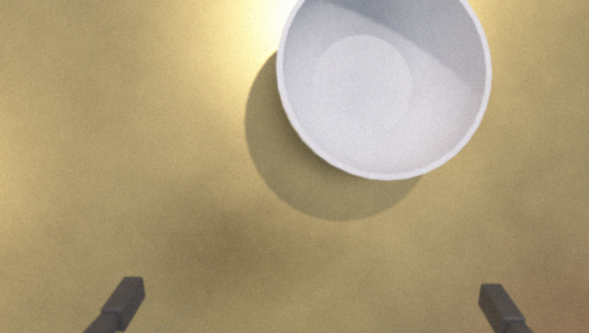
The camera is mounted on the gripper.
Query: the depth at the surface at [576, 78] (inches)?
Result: 11 in
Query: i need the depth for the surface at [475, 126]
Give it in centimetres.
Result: 23 cm
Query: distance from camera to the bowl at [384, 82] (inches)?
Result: 10 in
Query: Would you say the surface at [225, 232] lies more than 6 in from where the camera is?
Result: yep
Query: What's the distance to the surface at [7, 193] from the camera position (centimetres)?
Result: 24 cm
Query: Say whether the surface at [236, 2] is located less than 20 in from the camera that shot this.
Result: yep
